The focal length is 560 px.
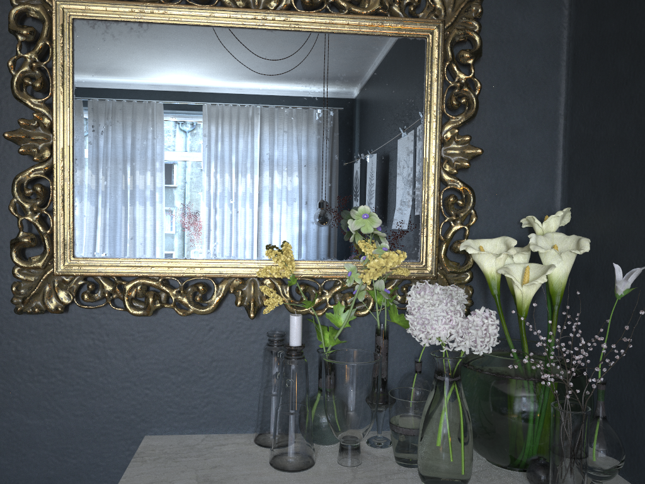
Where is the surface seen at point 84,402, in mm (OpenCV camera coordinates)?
(-546, 347, 1279)

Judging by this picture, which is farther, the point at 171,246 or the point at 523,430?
the point at 171,246

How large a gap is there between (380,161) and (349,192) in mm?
102

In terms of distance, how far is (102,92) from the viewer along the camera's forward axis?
123 cm

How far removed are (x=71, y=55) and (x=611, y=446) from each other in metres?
1.33

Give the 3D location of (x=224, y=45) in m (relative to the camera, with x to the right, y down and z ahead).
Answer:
(-0.22, -0.46, 1.25)

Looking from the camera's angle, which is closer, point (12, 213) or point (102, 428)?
point (12, 213)

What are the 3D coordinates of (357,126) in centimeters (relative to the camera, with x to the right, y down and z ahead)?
(8, -29, 129)

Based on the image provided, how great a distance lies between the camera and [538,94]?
4.43 ft

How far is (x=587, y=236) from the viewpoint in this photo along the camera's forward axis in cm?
126

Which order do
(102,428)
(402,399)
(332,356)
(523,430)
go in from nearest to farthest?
(523,430), (402,399), (332,356), (102,428)

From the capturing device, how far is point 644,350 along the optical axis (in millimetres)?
1067

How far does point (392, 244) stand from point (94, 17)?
0.83 meters

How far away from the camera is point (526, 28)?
134 cm

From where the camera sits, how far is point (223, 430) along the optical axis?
1315 millimetres

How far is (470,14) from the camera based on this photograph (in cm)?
130

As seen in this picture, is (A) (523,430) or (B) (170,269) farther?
(B) (170,269)

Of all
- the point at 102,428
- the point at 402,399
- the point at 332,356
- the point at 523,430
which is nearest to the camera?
the point at 523,430

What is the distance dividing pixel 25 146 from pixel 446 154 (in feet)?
3.06

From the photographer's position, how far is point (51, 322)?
1262 mm

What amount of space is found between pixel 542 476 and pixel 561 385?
172 millimetres

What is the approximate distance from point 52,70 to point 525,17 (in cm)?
109

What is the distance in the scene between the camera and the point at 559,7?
1.35 m
